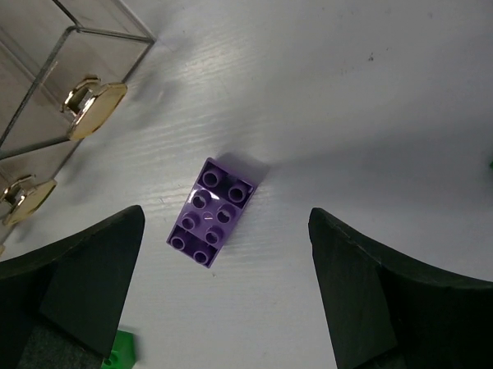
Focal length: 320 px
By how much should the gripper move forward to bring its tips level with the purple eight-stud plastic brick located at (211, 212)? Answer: roughly 22 mm
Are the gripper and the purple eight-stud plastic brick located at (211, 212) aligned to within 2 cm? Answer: no
